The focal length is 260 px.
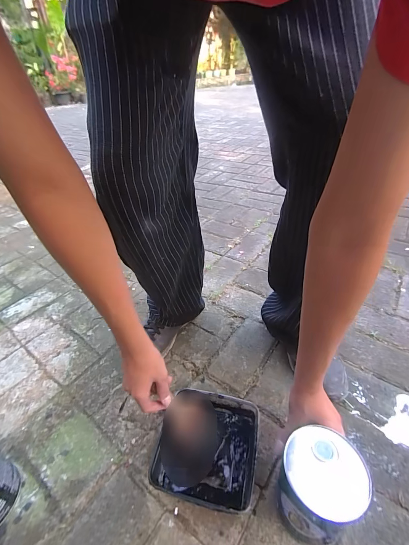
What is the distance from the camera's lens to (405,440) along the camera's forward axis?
1.507 ft

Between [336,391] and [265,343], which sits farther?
[265,343]

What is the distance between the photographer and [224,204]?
1.37m

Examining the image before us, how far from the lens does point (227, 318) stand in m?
0.74

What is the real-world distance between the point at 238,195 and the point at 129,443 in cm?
125.8

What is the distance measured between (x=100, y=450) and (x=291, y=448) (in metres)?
0.34

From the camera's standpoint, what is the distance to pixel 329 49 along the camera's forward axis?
0.27 m

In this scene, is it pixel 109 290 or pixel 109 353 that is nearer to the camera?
pixel 109 290

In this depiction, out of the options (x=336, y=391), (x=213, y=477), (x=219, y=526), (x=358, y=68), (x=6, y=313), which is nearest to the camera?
(x=358, y=68)

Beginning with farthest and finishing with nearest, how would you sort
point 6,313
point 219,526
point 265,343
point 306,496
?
point 6,313 > point 265,343 > point 219,526 > point 306,496

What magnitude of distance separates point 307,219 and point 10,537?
2.112 feet

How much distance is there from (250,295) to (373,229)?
59.4 centimetres

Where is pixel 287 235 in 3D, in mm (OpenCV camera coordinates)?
(136, -60, 428)

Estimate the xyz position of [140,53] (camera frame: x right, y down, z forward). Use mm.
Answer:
(-72, -250, 299)

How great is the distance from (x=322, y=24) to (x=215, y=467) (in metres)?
0.62

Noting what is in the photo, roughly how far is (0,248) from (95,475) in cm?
111.3

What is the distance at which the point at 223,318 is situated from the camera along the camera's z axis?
0.74 meters

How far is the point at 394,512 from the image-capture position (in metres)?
0.39

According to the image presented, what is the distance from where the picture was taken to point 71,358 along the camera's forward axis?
647mm

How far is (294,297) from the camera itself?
47.6 centimetres

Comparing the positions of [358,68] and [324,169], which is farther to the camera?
[324,169]

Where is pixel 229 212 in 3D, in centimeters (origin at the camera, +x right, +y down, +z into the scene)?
(12.3, -30.2, 131.2)

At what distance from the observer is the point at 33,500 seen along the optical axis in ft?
1.39
